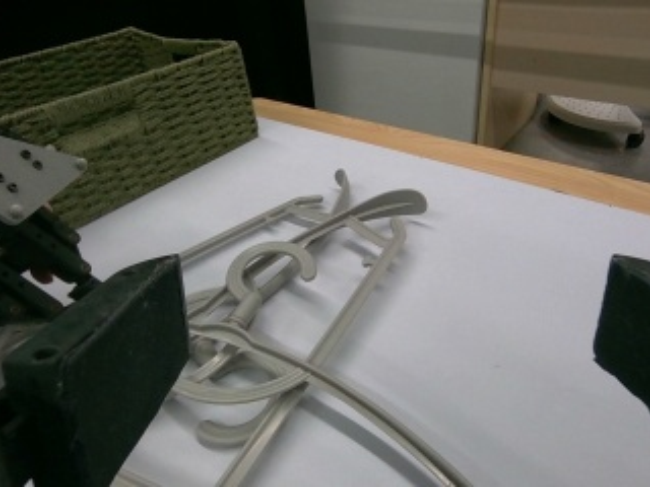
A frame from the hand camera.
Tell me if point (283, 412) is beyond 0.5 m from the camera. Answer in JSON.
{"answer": false}

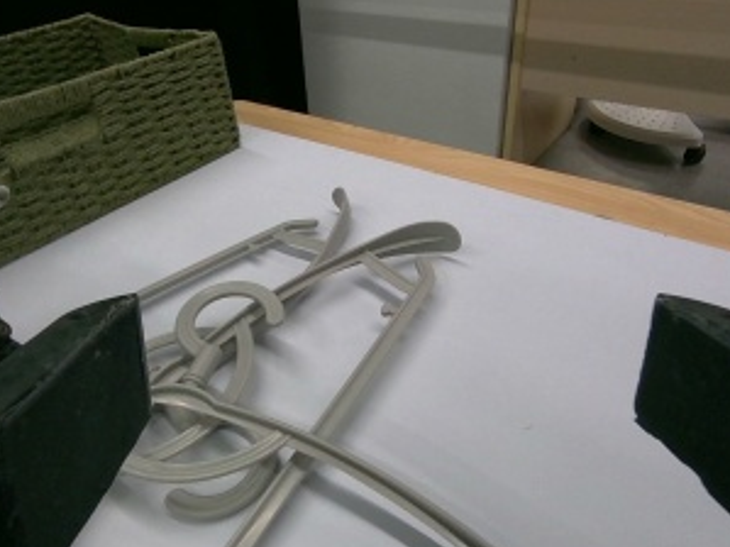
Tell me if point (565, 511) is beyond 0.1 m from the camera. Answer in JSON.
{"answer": true}

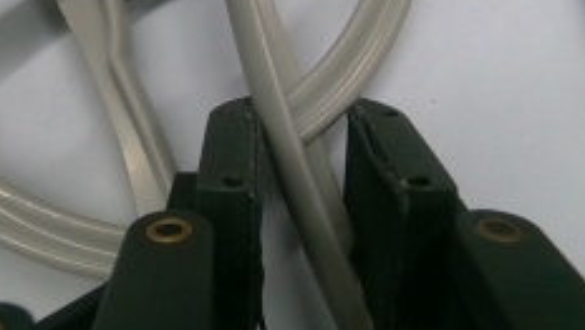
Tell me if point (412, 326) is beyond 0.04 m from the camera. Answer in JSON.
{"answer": true}

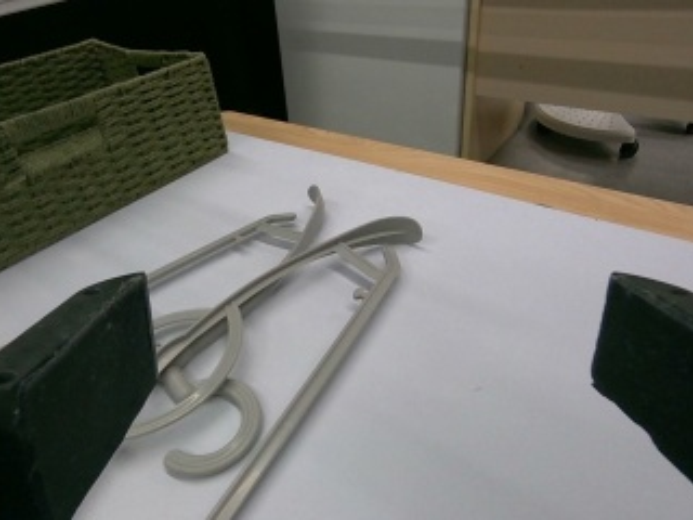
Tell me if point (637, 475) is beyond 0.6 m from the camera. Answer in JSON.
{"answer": false}

